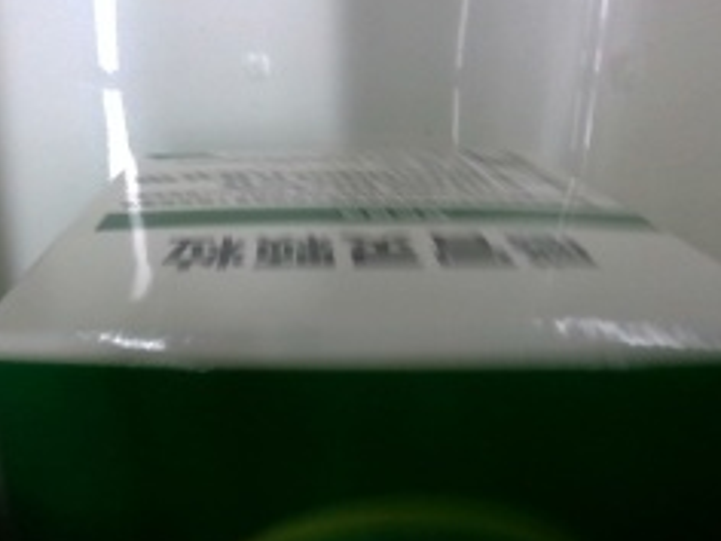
Q1. Estimate how far the point at (x=16, y=108) lies from the point at (x=285, y=1) in the physical scene. A rough figure will do.
A1. 0.06 metres

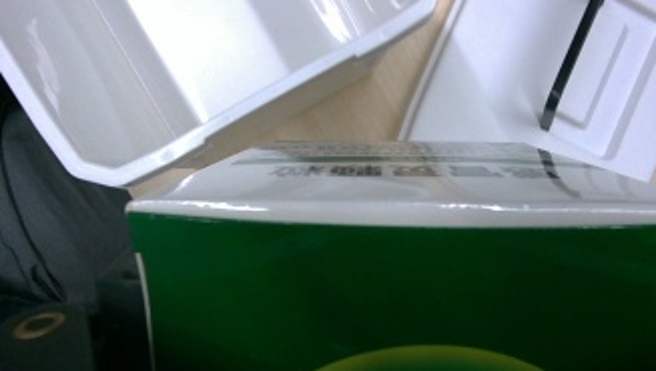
Q2. Estimate how far the point at (x=179, y=1) lies from the point at (x=492, y=5) in the physical scene. A rough figure will do.
A2. 0.21 metres

